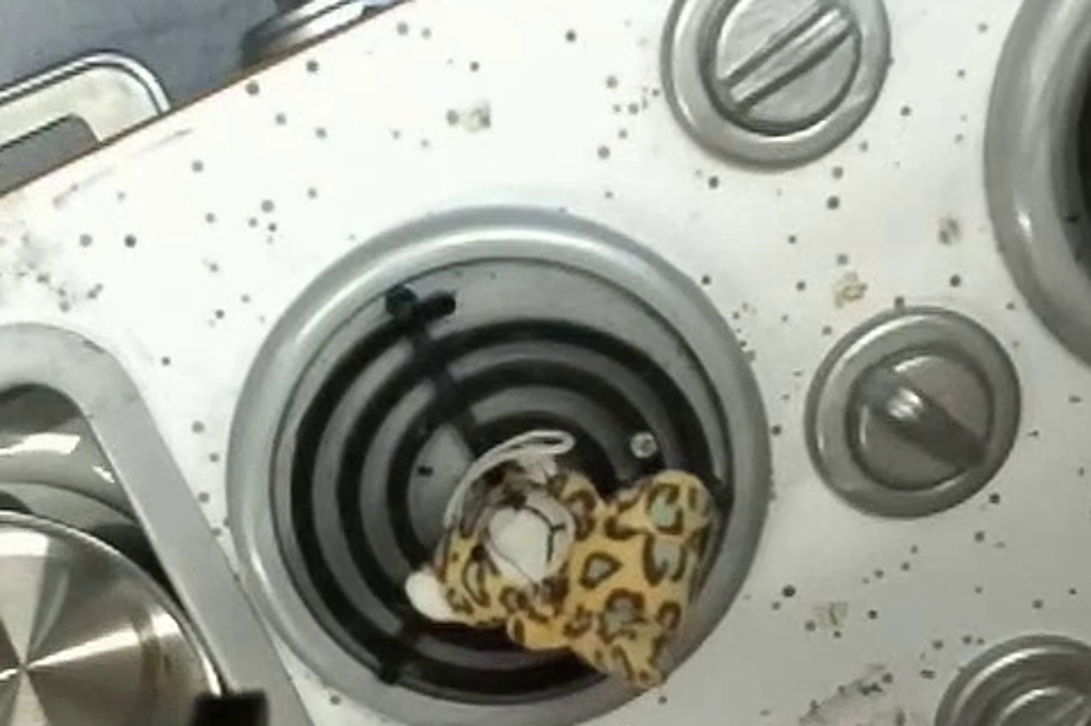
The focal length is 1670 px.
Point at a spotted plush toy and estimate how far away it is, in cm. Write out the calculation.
Location: (565, 567)
Edge pixels: (452, 510), (694, 591)
Apparent span = sqrt((694 - 452)**2 + (591 - 510)**2) = 255 px
True span ~ 5.9 cm
Depth = focal length * true span / apparent span = 1670 * 5.9 / 255 = 38.6 cm
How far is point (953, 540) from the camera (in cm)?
40.9
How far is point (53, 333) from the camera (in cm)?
39.9
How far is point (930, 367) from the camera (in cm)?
39.4
